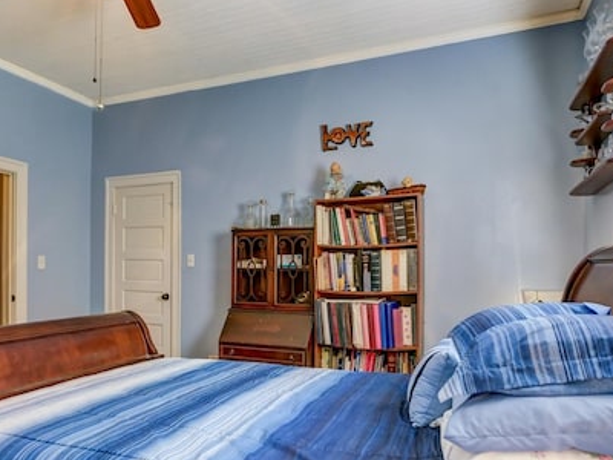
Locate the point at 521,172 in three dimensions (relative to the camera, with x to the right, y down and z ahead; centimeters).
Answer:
(142, -37, 342)

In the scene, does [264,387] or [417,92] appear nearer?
[264,387]

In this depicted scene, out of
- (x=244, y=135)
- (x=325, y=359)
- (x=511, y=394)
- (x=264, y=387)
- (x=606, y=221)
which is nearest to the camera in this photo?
(x=511, y=394)

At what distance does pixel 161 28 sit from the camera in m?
3.28

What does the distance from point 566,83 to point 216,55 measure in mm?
2432

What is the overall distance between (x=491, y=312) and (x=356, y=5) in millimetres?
2422

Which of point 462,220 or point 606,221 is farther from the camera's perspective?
point 462,220

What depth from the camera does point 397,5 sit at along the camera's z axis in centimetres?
319

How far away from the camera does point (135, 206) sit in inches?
171

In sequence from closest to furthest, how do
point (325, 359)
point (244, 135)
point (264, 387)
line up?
point (264, 387) → point (325, 359) → point (244, 135)

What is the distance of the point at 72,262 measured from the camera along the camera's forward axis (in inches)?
166

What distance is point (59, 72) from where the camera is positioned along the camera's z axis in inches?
152

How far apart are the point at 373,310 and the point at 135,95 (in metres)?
2.96

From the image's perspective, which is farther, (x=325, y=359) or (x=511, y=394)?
(x=325, y=359)

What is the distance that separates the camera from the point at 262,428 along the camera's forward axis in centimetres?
120

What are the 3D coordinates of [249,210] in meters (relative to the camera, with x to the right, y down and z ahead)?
(-0.50, -0.16, 3.96)

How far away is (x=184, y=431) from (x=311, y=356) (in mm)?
2276

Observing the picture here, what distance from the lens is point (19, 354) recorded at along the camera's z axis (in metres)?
1.58

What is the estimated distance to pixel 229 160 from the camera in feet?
13.4

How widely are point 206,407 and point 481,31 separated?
10.6ft

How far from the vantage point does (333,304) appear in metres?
3.34

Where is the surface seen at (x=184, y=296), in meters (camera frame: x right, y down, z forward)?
(-1.10, 0.60, 4.09)

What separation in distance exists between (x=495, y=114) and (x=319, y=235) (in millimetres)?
1446
